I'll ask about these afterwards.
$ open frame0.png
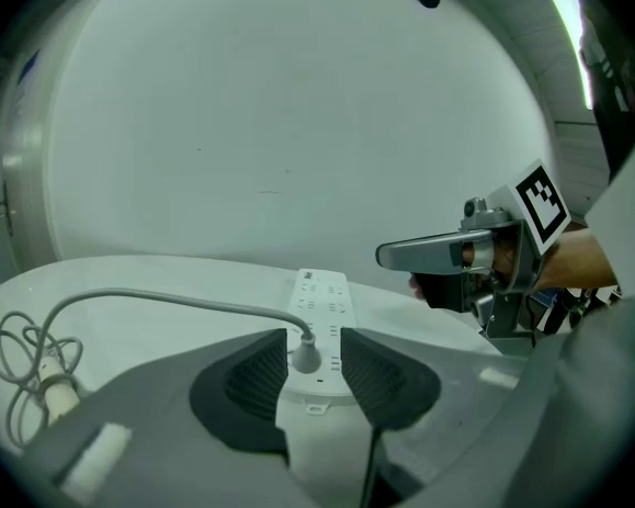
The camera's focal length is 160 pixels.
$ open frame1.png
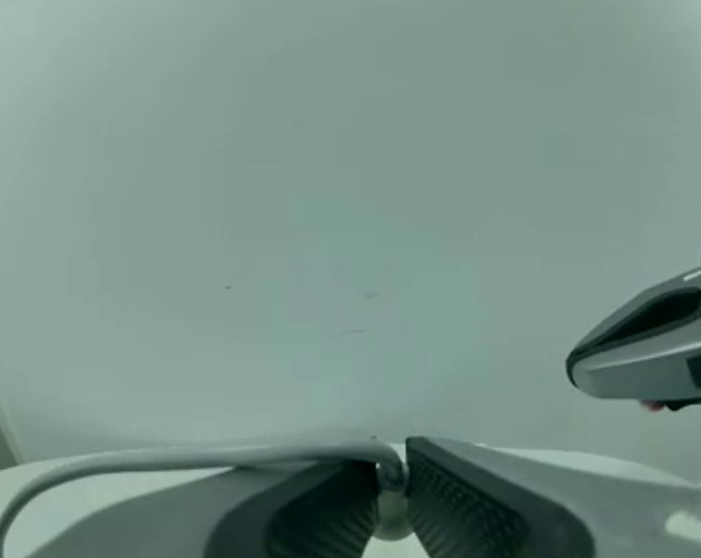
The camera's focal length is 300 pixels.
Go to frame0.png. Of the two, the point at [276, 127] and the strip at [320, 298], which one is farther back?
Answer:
The point at [276, 127].
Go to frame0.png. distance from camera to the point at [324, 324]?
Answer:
7.6 inches.
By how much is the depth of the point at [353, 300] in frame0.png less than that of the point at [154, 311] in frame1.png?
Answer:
5.0 inches.
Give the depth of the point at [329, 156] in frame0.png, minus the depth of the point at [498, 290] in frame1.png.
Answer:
-3.0 inches.
